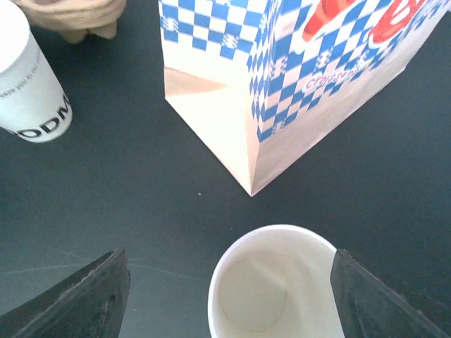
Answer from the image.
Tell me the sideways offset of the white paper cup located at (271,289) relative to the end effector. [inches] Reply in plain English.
In the left-right direction, the white paper cup located at (271,289) is displaced from the claw by 1.6 in right.
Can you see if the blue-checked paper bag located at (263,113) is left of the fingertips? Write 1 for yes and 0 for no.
0
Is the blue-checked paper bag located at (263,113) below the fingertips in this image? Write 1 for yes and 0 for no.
0.
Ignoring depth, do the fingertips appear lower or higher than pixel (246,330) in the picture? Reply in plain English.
The fingertips are higher in the picture.
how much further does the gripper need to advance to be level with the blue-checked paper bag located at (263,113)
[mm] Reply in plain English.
Moving straight along its axis, the tool tip reaches the level of the blue-checked paper bag located at (263,113) after 95 mm.
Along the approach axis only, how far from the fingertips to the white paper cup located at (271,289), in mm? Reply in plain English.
For the fingertips to be even with the white paper cup located at (271,289), the arm must advance 107 mm.
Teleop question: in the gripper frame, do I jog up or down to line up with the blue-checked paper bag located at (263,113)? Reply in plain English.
In the gripper's frame, pointing straight at the blue-checked paper bag located at (263,113) requires the gripper to move up.
